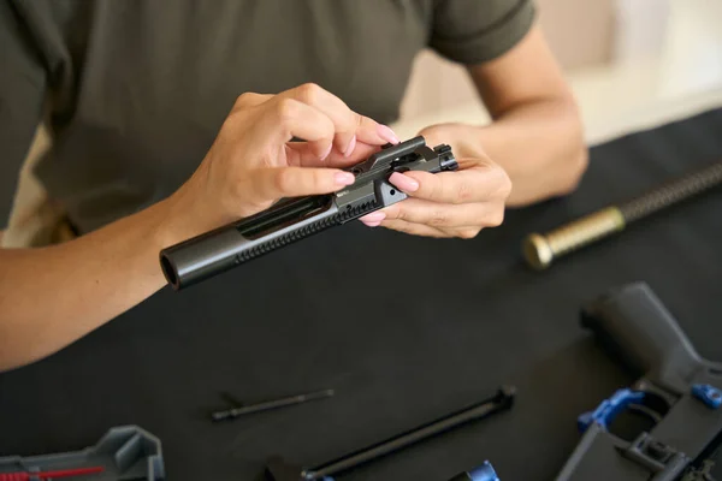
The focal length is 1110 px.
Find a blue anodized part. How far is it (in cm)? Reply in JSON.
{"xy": [609, 409], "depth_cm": 68.8}
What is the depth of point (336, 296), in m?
0.797
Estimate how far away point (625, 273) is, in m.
0.814
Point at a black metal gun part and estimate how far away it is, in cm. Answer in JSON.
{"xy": [302, 215], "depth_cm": 59.6}
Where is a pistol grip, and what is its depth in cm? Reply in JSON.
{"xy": [644, 336], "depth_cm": 72.3}
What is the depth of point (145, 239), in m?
0.663
